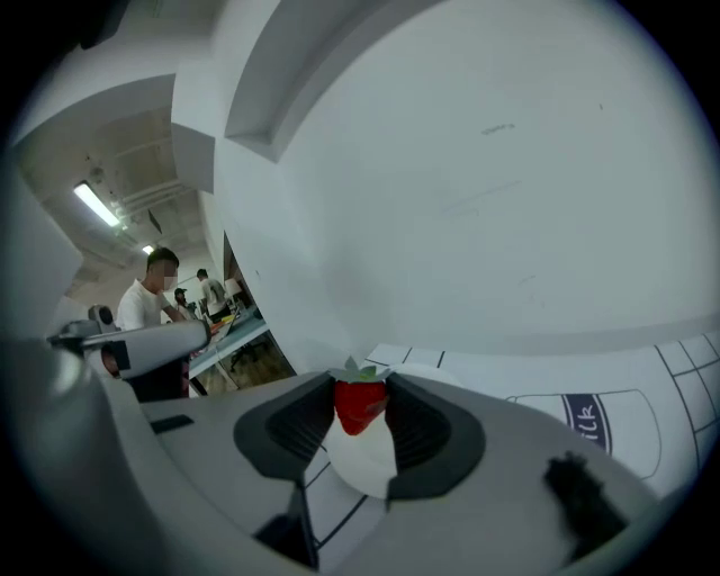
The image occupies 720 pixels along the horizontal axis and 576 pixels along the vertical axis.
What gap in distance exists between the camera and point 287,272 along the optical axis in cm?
52.4

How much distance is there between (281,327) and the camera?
556 millimetres

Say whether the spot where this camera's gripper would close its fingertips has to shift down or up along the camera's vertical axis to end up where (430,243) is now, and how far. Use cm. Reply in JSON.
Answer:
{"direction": "up", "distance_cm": 13.1}

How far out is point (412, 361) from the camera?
22.6cm

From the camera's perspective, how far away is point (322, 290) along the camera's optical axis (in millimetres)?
601

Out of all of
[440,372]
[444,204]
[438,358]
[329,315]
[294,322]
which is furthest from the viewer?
[329,315]

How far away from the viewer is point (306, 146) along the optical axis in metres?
0.377

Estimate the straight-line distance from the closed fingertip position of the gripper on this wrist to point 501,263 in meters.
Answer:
0.275

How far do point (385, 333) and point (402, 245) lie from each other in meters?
0.272

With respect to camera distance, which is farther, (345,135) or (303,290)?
(303,290)

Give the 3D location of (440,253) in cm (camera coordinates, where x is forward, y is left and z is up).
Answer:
(29.1, -14.5, 5.9)

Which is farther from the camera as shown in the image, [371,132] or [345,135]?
[345,135]

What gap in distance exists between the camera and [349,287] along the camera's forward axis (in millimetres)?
511

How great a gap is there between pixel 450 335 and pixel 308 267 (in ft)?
1.560

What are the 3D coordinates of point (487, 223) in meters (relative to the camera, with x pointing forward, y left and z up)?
(0.218, -0.194, 0.096)

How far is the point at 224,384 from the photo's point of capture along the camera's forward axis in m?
1.744

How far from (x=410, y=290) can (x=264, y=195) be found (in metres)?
0.539

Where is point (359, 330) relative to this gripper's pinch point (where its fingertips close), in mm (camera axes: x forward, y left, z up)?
(470, -1, -100)

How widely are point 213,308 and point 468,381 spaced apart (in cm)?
326.2

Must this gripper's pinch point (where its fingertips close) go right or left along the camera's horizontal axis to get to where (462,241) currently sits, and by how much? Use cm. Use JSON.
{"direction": "right", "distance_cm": 17.7}

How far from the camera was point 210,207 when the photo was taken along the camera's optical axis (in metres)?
1.300

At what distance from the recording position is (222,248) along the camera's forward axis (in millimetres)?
1413

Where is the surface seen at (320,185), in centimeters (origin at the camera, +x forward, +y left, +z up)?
(41.0, 11.0, 27.0)

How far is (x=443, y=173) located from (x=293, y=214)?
48.3 centimetres

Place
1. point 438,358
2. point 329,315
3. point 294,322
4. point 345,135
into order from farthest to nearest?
1. point 329,315
2. point 294,322
3. point 345,135
4. point 438,358

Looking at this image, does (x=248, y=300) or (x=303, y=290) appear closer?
(x=303, y=290)

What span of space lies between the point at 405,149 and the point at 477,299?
0.299 m
